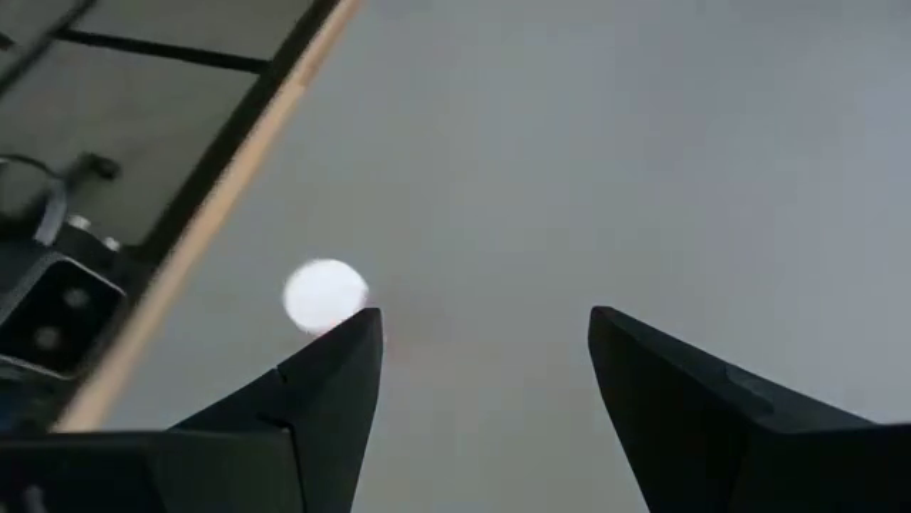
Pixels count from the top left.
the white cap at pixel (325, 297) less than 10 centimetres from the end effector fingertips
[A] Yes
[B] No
[A]

